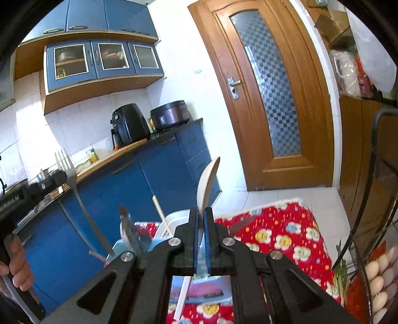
1. Is it more than 9 centimetres from the camera to the white spoon at x=207, y=184?
Yes.
2. what depth is point x=201, y=278 at
No need to be exact.
16 centimetres.
3. If I'm looking through this camera, how far away is the red flowered cloth at x=282, y=232? No need to be exact.
29 centimetres.
4. Please tell me the depth of point x=206, y=153 as seen from the camera. No need to be exact.
145 centimetres.
5. What's the z-distance of point x=242, y=172 from the camera? No need to be exact.
144 centimetres.
6. Could you work out the distance between the red flowered cloth at x=282, y=232 and the white spoon at x=207, y=184? No need to be exact.
28 centimetres.
7. In three-dimensional space, how far apart are point x=209, y=281 and point x=242, y=172? No need to be exact.
134 centimetres.
